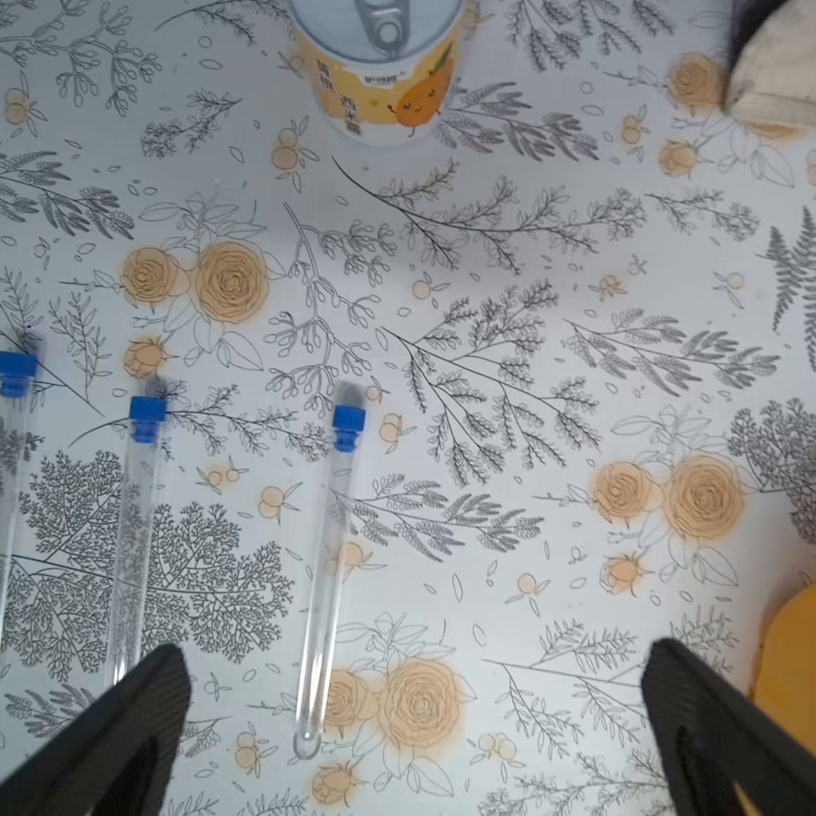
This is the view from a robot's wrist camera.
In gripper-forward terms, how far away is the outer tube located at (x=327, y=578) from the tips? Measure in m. 0.106 metres
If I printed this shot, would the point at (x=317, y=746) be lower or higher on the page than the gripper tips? lower
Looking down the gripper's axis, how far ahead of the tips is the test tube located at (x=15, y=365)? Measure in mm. 147 millimetres
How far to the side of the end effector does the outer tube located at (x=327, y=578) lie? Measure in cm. left by 4.1 centimetres
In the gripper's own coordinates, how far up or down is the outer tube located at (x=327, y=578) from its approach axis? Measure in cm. down by 9.2 centimetres
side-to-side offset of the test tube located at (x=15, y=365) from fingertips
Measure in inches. left by 7.6 inches
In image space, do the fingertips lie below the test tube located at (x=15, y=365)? yes
